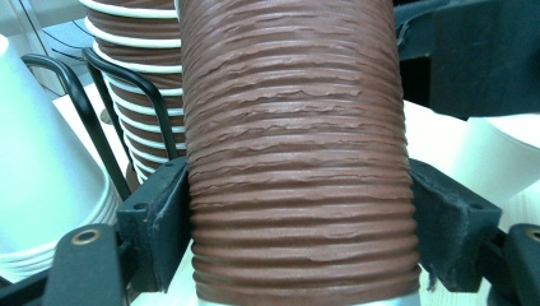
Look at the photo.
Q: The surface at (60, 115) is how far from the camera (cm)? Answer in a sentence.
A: The surface at (60, 115) is at a depth of 14.1 cm.
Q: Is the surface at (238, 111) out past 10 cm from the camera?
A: No
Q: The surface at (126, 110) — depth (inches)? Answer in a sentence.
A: Along the camera's viewing axis, the surface at (126, 110) is 6.9 in out.
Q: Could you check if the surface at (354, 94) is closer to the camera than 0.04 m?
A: No
